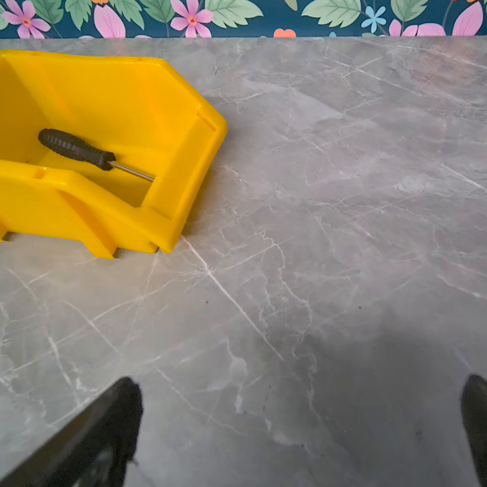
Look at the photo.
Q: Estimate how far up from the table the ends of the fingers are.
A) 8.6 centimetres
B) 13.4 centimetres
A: A
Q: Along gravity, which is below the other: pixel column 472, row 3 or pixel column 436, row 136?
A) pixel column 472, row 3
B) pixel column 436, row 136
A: B
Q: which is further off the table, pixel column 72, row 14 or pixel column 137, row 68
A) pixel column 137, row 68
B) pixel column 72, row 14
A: A
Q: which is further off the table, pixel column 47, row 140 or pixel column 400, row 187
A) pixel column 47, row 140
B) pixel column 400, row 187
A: A
